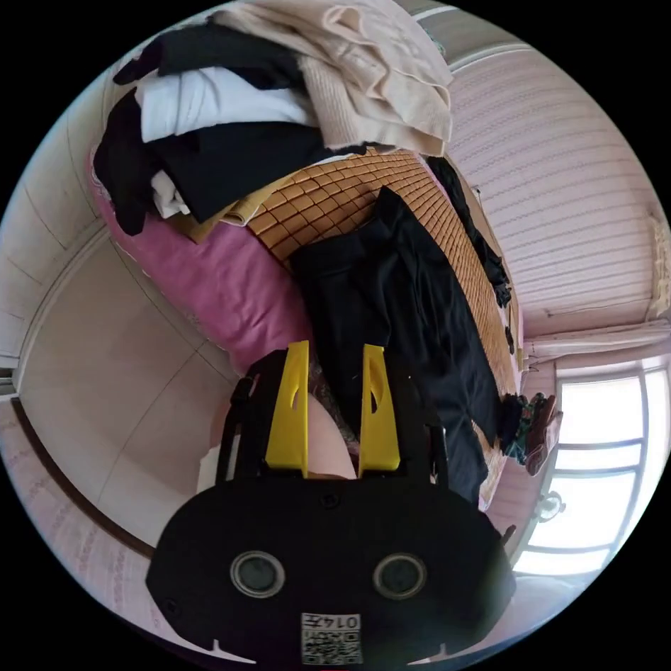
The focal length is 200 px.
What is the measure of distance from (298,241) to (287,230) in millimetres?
24

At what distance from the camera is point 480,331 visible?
0.695 meters

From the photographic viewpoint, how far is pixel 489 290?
89.3cm

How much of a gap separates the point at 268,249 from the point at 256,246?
17 millimetres

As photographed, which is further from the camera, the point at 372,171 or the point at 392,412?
the point at 372,171

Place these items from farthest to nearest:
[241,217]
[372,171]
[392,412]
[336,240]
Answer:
[372,171], [336,240], [241,217], [392,412]

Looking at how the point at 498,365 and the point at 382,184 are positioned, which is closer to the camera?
the point at 382,184

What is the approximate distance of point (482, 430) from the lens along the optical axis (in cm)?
64.6

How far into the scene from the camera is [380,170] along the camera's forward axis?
0.453 meters

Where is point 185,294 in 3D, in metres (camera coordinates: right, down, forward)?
(-0.198, -0.055, 0.217)

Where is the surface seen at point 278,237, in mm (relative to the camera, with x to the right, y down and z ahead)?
(-84, -143, 265)

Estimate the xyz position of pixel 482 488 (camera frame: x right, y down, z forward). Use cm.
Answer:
(81.2, 83.7, 70.7)

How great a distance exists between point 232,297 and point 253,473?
0.230 meters

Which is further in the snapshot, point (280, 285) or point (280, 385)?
point (280, 285)

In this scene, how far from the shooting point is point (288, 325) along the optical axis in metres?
0.267

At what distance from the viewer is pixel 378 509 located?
4.1 centimetres

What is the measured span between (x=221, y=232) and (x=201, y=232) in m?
0.038

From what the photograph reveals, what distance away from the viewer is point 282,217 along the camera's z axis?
0.272 meters

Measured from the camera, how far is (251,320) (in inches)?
9.68

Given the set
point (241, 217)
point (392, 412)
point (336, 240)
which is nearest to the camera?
point (392, 412)

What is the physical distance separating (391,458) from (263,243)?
0.937 ft

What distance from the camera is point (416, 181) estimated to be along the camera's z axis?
58.0 cm

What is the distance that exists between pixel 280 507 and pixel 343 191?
46.6 cm
